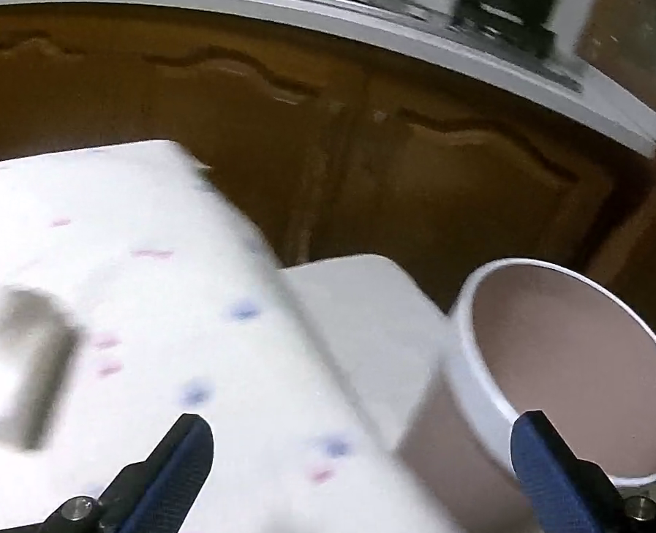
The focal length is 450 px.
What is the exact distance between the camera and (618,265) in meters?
0.678

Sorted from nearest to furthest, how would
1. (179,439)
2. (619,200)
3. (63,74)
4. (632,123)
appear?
(179,439) → (632,123) → (619,200) → (63,74)

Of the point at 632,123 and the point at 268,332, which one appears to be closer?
the point at 268,332

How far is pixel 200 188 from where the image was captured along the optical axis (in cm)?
36.4

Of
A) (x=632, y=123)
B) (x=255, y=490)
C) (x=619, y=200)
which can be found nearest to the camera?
(x=255, y=490)

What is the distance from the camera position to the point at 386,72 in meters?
0.650

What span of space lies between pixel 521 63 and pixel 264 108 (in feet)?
1.449

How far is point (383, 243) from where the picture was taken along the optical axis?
2.739 ft

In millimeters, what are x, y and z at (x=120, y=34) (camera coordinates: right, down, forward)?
(-380, -423, 679)

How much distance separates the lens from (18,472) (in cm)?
16.1

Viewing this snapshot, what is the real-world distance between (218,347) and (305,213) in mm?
596

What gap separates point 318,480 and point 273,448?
0.027 meters

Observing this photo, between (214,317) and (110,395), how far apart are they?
78 millimetres

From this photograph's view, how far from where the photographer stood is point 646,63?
730 millimetres

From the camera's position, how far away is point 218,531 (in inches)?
6.61

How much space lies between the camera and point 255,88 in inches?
27.65

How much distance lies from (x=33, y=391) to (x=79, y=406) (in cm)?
2.7

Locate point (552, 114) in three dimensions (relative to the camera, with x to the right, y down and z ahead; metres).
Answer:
(0.350, -0.248, 0.624)

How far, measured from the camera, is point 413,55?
0.607 metres

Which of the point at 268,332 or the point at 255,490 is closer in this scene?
the point at 255,490

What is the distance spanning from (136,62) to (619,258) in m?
0.931

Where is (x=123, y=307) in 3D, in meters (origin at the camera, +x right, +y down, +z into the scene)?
(-0.123, 0.023, 0.251)
